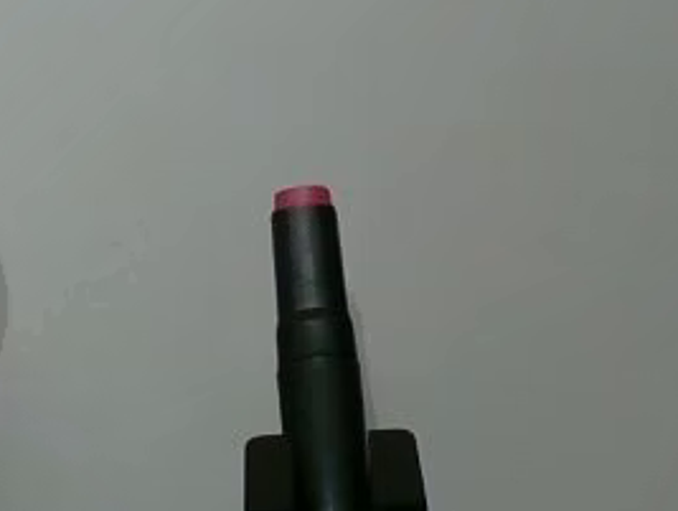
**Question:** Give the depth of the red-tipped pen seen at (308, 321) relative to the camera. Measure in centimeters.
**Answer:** around 18.3 cm

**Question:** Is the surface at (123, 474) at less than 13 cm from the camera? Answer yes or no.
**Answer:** no

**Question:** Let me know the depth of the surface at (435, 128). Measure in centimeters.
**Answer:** around 28.0 cm

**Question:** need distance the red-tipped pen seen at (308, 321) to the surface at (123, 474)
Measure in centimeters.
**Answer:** around 7.8 cm

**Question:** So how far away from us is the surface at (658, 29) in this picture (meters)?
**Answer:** around 0.298 m

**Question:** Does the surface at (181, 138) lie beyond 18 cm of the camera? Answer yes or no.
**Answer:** yes

